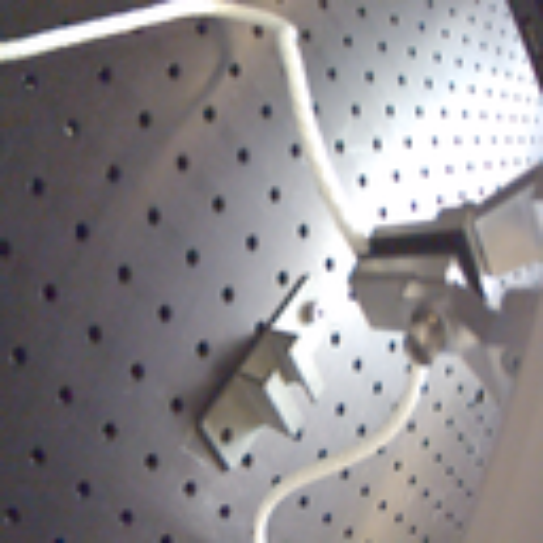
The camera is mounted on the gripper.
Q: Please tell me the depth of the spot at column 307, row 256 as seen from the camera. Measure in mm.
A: Approximately 256 mm
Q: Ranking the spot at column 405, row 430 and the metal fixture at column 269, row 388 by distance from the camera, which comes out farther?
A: The spot at column 405, row 430
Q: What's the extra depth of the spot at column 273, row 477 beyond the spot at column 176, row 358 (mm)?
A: Approximately 36 mm
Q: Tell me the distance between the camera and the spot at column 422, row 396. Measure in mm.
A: Approximately 326 mm
